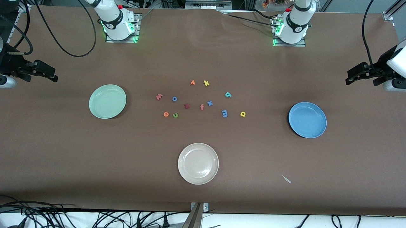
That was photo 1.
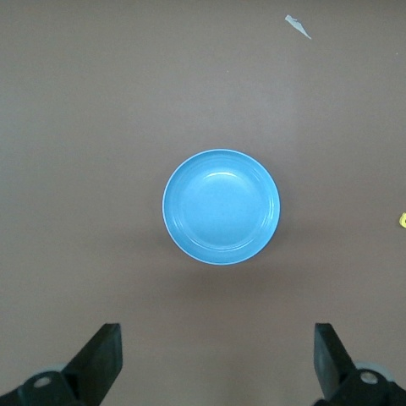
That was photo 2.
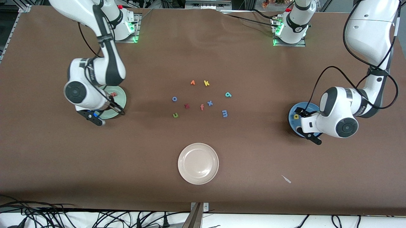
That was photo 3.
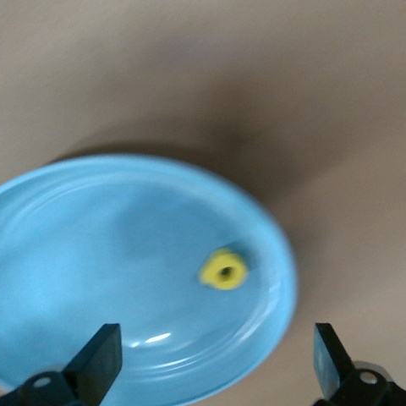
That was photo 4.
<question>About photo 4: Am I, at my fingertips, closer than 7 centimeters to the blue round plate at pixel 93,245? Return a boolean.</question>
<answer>false</answer>
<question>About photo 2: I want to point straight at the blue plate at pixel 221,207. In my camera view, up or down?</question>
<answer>Move the hand up.</answer>
